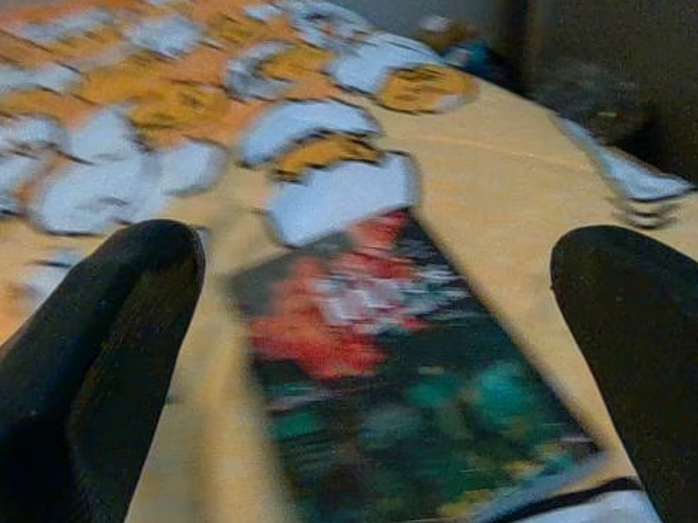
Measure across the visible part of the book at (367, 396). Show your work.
Physical size: about 14.0 cm
Opposite edges: (272, 437), (509, 337)
Apparent size = sqrt((509 - 272)^2 + (437 - 337)^2) = 257 px
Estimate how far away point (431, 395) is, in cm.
29.8
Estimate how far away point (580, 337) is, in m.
0.097
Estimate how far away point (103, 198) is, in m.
0.521
